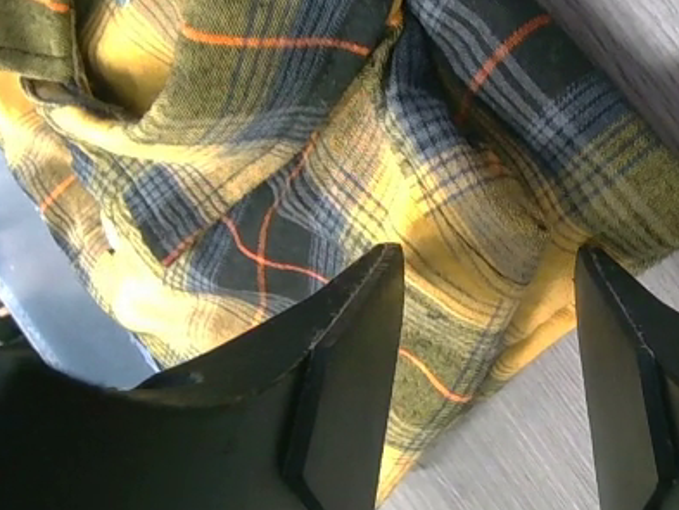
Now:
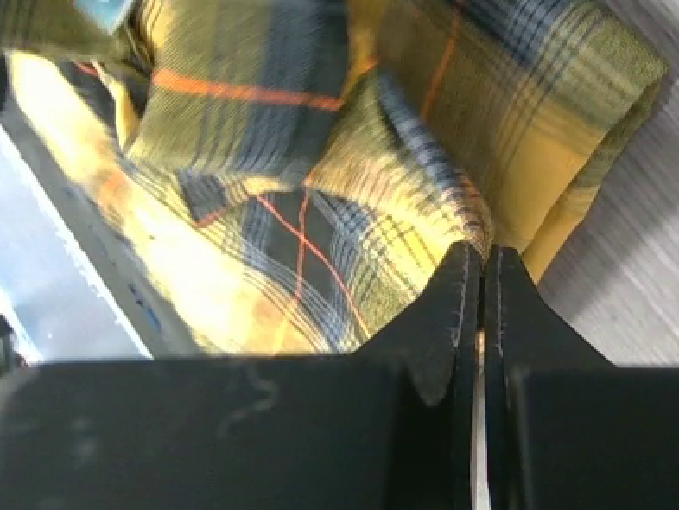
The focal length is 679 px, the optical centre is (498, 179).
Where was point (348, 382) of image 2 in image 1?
on the gripper
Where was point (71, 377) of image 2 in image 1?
on the gripper
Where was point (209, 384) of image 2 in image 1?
on the gripper
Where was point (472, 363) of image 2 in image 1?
on the gripper
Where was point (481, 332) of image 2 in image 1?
on the gripper
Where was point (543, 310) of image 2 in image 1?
on the gripper
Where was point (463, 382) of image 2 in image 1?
on the gripper
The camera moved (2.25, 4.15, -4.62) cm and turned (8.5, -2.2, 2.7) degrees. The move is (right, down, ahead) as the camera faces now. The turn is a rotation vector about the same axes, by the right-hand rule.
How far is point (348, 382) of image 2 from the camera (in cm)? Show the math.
In image 1: it moves with the camera, so can't triangulate
Depth by eye ≈ 3.4 cm
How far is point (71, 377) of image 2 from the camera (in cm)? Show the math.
In image 1: it moves with the camera, so can't triangulate
Depth by eye ≈ 3.4 cm
